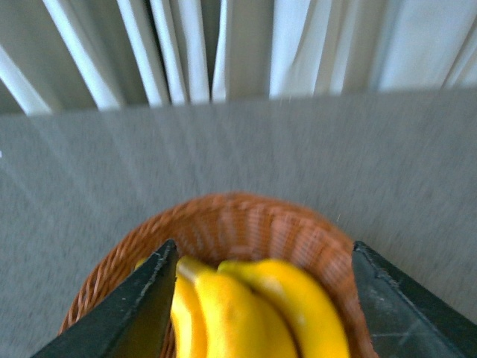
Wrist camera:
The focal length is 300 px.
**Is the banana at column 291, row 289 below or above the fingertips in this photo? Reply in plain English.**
In the photo, the banana at column 291, row 289 is below the fingertips.

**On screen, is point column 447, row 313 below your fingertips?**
Yes.

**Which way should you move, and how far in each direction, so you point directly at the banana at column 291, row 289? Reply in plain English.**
Approximately 3.3 centimetres to the right and 11.7 centimetres down.

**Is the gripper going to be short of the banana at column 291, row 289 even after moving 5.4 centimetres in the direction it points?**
yes

